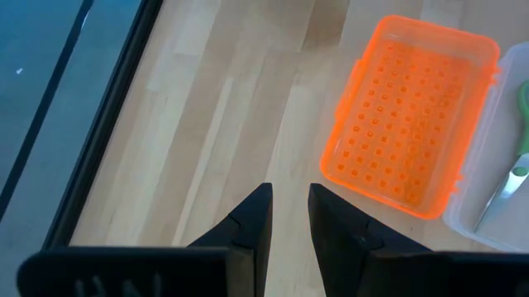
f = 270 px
If this photo were flipped top-to-bottom, would the orange lid at pixel column 408, row 110 be to the left or right of the green-handled scissors at pixel column 513, row 181? Answer: Left.
Looking at a see-through print of this image from behind, is the orange lid at pixel column 408, row 110 to the left or right of the green-handled scissors at pixel column 513, row 181? Answer: Right.
